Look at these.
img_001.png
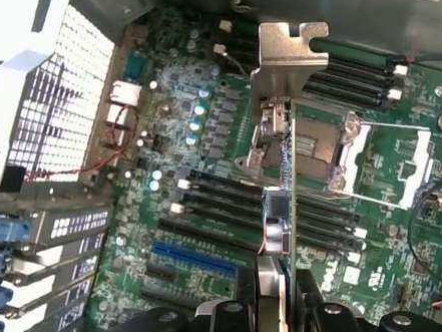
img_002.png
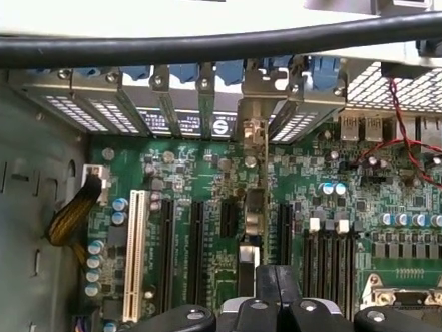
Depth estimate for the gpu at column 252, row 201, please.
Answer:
~21.9 cm
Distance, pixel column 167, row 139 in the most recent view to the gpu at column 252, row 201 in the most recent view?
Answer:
~9.6 cm
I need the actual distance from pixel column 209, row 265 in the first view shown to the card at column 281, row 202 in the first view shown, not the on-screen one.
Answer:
~19.0 cm
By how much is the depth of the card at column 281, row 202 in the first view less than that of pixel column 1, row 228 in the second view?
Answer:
2.4 cm
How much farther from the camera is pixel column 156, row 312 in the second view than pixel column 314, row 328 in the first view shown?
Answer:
16.0 cm
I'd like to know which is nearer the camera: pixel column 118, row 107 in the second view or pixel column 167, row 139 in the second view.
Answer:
Pixel column 118, row 107 in the second view
